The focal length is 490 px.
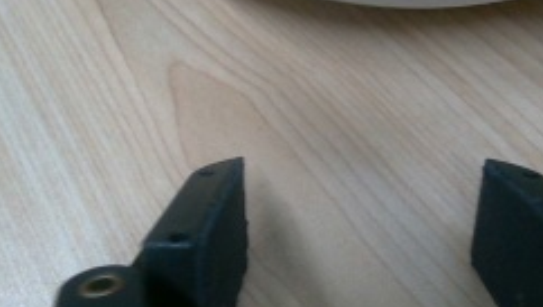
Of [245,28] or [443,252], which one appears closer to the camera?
[443,252]

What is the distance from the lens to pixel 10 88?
13.8cm

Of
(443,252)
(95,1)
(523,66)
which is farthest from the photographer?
(95,1)

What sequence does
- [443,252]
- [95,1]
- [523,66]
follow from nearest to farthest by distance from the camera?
[443,252]
[523,66]
[95,1]

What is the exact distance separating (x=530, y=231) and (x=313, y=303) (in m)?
0.05

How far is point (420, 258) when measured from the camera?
0.10 metres

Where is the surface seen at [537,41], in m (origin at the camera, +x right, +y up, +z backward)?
(0.076, 0.032, -0.134)

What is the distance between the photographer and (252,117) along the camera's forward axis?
0.418ft

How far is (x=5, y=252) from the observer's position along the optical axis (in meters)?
0.11

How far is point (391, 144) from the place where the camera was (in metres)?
0.12

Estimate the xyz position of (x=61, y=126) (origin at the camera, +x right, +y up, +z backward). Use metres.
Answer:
(-0.053, 0.007, -0.131)

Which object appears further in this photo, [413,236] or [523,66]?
[523,66]

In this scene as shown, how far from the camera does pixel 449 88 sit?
0.13 meters

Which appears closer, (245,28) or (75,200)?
(75,200)

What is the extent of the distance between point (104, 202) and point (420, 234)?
0.242 feet

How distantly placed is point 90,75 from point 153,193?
0.04 meters

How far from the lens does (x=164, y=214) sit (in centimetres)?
7.5

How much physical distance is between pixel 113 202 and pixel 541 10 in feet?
0.43

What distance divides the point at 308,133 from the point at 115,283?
0.07 metres

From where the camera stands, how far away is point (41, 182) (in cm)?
12.2

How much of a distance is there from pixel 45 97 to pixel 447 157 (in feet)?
0.35

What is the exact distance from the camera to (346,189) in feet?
0.38

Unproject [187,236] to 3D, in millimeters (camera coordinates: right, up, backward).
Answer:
(-11, -11, -68)
